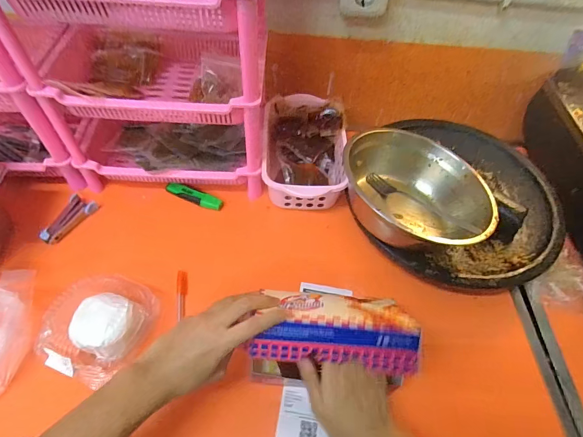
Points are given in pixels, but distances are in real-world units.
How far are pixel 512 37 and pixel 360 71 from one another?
274 millimetres

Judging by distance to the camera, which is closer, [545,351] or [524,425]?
[524,425]

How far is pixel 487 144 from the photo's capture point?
67.2 cm

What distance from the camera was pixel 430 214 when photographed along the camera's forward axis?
57.7 centimetres

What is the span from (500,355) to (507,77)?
514 mm

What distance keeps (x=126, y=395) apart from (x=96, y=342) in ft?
0.47

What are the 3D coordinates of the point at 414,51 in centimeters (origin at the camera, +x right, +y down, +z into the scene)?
(23.8, -32.5, 69.8)

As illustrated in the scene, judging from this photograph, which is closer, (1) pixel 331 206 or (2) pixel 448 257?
(2) pixel 448 257

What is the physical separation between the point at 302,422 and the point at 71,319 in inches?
12.14

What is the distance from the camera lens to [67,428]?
296 millimetres

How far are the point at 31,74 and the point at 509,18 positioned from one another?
2.422 feet

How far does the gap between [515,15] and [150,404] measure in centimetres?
78.8

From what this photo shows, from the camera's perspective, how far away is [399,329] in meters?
0.38

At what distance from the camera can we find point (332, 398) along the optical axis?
0.39m

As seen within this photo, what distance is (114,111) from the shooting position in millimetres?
483

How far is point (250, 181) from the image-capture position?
59.8 centimetres

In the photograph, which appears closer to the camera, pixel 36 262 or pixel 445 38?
pixel 36 262

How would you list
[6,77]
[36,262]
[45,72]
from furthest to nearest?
[36,262] > [45,72] > [6,77]

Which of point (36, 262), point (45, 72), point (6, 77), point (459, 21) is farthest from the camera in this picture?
point (459, 21)

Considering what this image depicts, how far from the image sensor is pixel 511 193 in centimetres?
60.7

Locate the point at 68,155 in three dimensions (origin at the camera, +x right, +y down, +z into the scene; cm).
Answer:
(-34.2, -9.6, 55.1)

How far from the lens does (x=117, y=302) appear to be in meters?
0.45

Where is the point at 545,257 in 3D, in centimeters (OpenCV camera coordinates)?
(36.9, 5.7, 52.2)
